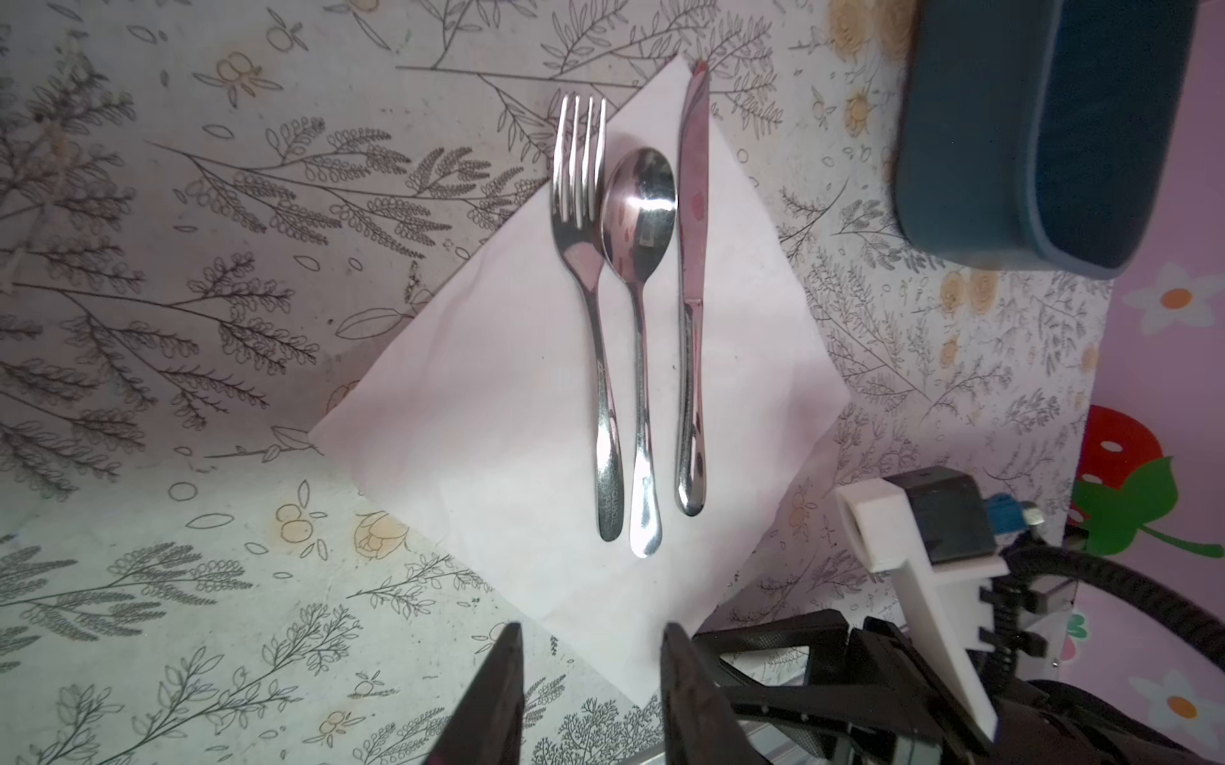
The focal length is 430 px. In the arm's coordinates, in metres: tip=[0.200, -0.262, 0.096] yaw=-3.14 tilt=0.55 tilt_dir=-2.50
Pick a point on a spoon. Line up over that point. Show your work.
Spoon: pixel (640, 218)
Where the gripper would land: (492, 507)
Offset right in the picture ≈ 0.056 m
Offset up in the picture ≈ 0.106 m
Picture right, in the arm's axes = (cos(yaw), sin(yaw)) = (cos(-3.14), sin(-3.14)) = (-1.000, -0.002)
Picture up, in the arm's axes = (-sin(yaw), cos(yaw)) = (0.002, -1.000)
Move = offset right × picture right + offset up × picture up = 0.056 × (-1.000, -0.002) + 0.106 × (0.002, -1.000) = (-0.056, -0.106) m
Goal = tip + move = (0.200, -0.262) + (-0.056, -0.106) = (0.144, -0.368) m
Distance to move = √((-0.056)² + (-0.106)²) = 0.120 m
Lined up before the move (within 0.02 m)? 0.120 ≥ 0.02, so no
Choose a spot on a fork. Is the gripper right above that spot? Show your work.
Fork: pixel (588, 283)
Where the gripper would land: (492, 507)
Offset right in the picture ≈ 0.039 m
Offset up in the picture ≈ 0.083 m
Picture right, in the arm's axes = (cos(yaw), sin(yaw)) = (cos(-3.14), sin(-3.14)) = (-1.000, -0.002)
Picture up, in the arm's axes = (-sin(yaw), cos(yaw)) = (0.002, -1.000)
Move = offset right × picture right + offset up × picture up = 0.039 × (-1.000, -0.002) + 0.083 × (0.002, -1.000) = (-0.039, -0.083) m
Goal = tip + move = (0.200, -0.262) + (-0.039, -0.083) = (0.161, -0.345) m
Distance to move = √((-0.039)² + (-0.083)²) = 0.092 m
Lined up (within 0.02 m)? 0.092 ≥ 0.02, so no
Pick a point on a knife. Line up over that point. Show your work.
Knife: pixel (690, 266)
Where the gripper would land: (492, 507)
Offset right in the picture ≈ 0.090 m
Offset up in the picture ≈ 0.093 m
Picture right, in the arm's axes = (cos(yaw), sin(yaw)) = (cos(-3.14), sin(-3.14)) = (-1.000, -0.002)
Picture up, in the arm's axes = (-sin(yaw), cos(yaw)) = (0.002, -1.000)
Move = offset right × picture right + offset up × picture up = 0.090 × (-1.000, -0.002) + 0.093 × (0.002, -1.000) = (-0.090, -0.093) m
Goal = tip + move = (0.200, -0.262) + (-0.090, -0.093) = (0.110, -0.355) m
Distance to move = √((-0.090)² + (-0.093)²) = 0.129 m
Lined up before the move (within 0.02 m)? 0.129 ≥ 0.02, so no
